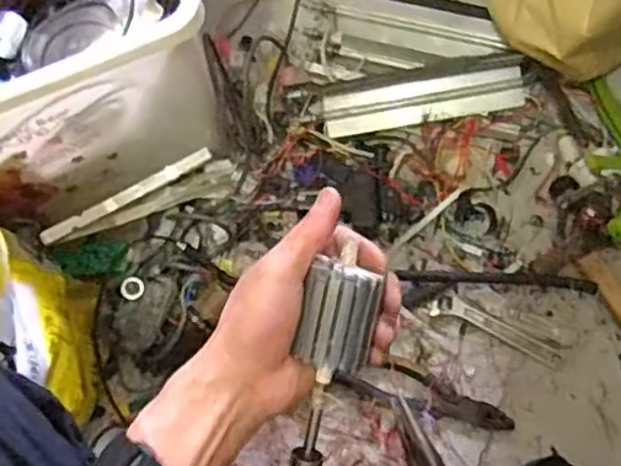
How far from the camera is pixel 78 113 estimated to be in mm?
710

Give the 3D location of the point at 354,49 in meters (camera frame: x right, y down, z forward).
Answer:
(0.060, -0.249, 0.933)

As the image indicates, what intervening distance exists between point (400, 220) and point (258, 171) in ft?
0.64

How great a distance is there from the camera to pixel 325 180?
0.89 m

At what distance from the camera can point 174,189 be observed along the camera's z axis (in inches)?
34.23

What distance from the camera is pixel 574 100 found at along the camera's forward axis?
0.89 m

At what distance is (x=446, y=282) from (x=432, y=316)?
0.05 meters

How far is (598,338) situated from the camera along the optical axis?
79.5cm

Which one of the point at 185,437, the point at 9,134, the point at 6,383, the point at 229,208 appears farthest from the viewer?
the point at 229,208

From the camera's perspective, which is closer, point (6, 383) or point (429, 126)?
point (6, 383)

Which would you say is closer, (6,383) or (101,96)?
(6,383)

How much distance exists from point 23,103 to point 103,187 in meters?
0.20

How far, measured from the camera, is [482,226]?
2.845ft

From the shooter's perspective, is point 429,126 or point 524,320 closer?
point 524,320

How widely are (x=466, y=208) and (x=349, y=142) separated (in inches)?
6.98

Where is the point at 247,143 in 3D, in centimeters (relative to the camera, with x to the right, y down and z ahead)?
(-8.1, -11.8, 91.1)

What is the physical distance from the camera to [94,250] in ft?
2.77

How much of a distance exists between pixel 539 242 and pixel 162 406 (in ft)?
1.91

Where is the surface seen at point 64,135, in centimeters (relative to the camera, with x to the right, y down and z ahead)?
(-25.1, -10.1, 73.2)

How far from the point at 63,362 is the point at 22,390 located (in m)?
0.27

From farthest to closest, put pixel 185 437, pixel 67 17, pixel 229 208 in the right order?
pixel 229 208
pixel 67 17
pixel 185 437

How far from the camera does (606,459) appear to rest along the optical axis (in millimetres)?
753

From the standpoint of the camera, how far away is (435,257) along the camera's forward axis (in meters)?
0.86
